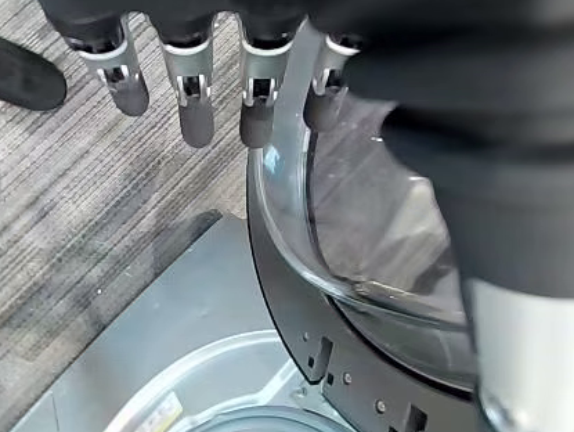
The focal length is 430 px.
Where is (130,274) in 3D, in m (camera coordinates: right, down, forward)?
(-0.232, 0.088, 0.620)

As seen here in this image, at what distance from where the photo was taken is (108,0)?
79mm

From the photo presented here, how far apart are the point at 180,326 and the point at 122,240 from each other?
0.549 feet

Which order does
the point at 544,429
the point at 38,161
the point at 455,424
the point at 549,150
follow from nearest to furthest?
the point at 549,150
the point at 544,429
the point at 455,424
the point at 38,161

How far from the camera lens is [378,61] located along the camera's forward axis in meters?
0.07

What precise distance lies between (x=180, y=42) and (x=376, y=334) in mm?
267

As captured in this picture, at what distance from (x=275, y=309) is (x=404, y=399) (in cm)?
14.8

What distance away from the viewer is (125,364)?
0.52 metres

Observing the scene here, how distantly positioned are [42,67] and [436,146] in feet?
1.75

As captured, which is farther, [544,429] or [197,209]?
[197,209]

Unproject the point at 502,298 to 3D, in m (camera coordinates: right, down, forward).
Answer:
(0.033, 0.013, 0.071)

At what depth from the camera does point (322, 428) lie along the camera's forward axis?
0.38 meters

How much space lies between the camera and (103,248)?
23.22 inches

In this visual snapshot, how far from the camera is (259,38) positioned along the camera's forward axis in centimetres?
12.2

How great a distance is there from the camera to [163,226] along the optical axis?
24.71 inches

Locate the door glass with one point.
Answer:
[369,227]

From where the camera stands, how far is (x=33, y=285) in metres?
0.55

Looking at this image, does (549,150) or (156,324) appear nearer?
(549,150)
